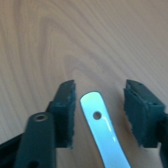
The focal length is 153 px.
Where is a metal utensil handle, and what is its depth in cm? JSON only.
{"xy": [103, 129], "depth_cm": 11.6}
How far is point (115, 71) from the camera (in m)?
0.13
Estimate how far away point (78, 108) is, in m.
0.12
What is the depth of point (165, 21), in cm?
13.7
